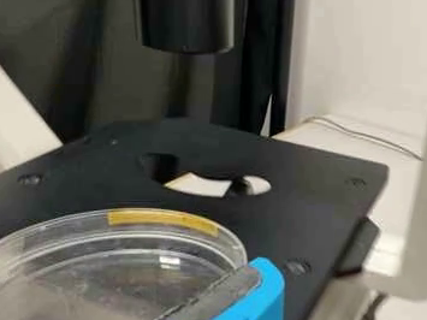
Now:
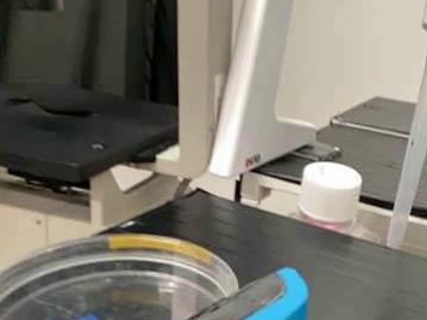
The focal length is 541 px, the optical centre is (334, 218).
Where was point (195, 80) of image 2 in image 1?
out of view
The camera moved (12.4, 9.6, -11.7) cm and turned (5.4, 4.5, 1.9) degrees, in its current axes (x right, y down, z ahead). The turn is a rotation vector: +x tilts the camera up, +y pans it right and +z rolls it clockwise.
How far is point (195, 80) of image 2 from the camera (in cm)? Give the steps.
Match in image 1: out of view, so can't triangulate
Estimated depth ≈ 36.0 cm
